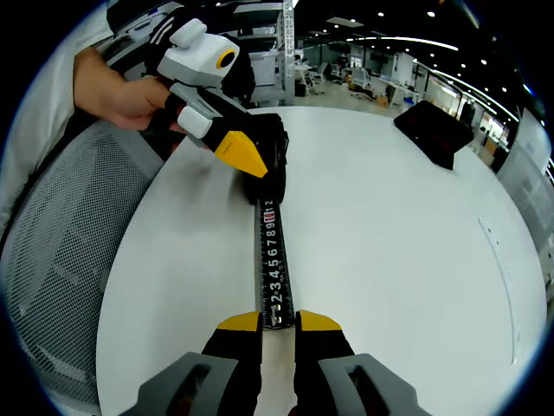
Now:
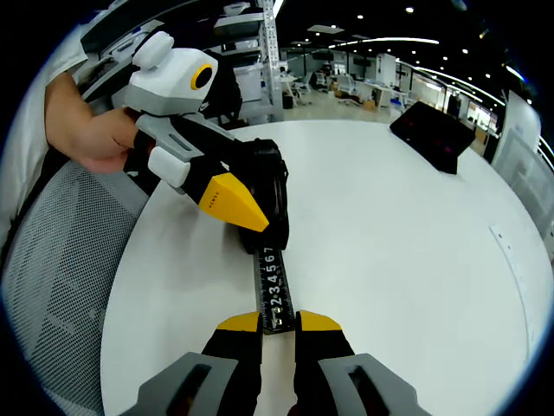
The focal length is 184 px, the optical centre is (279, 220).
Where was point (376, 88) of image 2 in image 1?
[390, 85]
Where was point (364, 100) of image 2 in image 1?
[377, 96]
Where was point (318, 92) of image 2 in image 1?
[331, 83]
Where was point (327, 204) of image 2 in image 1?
[323, 176]
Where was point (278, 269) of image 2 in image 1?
[275, 217]
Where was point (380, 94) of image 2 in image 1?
[394, 92]
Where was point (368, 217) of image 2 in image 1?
[358, 189]
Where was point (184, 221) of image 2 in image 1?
[196, 180]
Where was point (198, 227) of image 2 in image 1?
[209, 186]
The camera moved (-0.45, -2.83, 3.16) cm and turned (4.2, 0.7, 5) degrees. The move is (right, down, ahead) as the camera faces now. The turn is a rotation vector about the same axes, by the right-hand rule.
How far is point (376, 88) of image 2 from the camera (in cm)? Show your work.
Match in image 1: (390, 85)
Lens distortion: too large to triangulate
Depth by eye ≈ 300.2 cm
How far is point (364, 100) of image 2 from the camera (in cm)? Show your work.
Match in image 1: (377, 96)
Lens distortion: too large to triangulate
Depth by eye ≈ 320.5 cm
